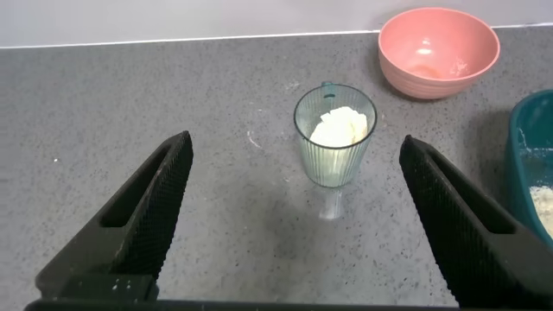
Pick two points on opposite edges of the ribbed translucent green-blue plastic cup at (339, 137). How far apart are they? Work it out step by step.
Real size: about 7.8 cm
Edges: (295, 120), (366, 148)
Apparent size = sqrt((366 - 295)^2 + (148 - 120)^2) = 76 px
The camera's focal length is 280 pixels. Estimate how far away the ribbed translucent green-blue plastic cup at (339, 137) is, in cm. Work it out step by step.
Distance from the camera = focal length * real size / apparent size = 280 * 7.8 / 76 = 28.7 cm
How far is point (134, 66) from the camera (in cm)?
56.0
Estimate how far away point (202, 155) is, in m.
0.419
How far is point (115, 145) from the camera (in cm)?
45.4
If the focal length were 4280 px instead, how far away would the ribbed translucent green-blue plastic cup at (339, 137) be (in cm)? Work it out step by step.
Distance from the camera = focal length * real size / apparent size = 4280 * 7.8 / 76 = 439.3 cm
